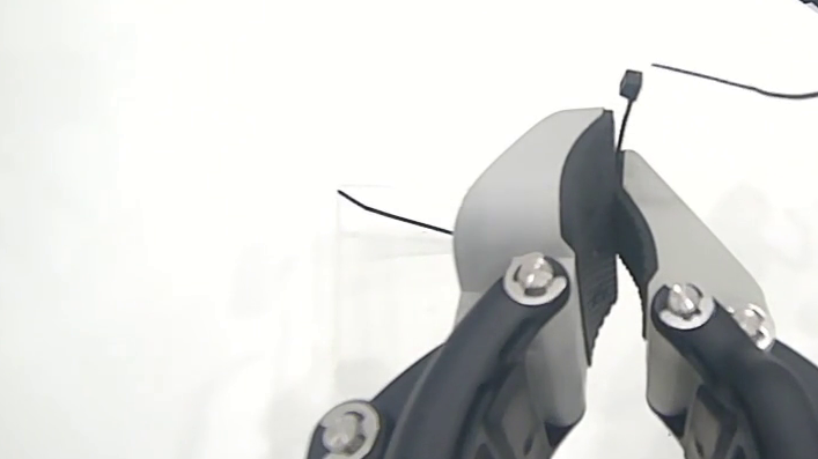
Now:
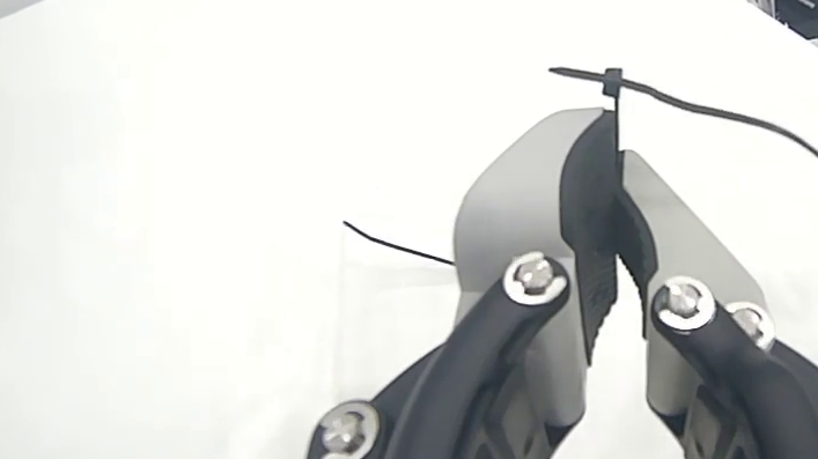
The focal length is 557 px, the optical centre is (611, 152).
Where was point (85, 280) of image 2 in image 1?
[62, 248]
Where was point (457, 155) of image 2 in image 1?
[448, 118]
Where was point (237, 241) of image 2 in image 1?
[221, 206]
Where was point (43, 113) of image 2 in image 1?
[11, 74]
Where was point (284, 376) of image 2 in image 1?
[274, 344]
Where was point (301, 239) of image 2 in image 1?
[288, 205]
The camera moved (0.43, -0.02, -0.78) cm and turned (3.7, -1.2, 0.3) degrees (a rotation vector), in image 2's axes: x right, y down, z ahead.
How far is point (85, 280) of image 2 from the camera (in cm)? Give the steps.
Match in image 1: (62, 248)
Lens distortion: too large to triangulate
Estimated depth ≈ 22.7 cm
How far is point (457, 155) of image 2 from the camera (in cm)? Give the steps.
Match in image 1: (448, 118)
Lens distortion: small
Corrected for the turn = (448, 118) rotated by (-3.7, 1.2, -0.3) degrees = (461, 155)
Shift in x = 461 − 457 = 4 px, too small to triangulate
Estimated depth ≈ 36.1 cm
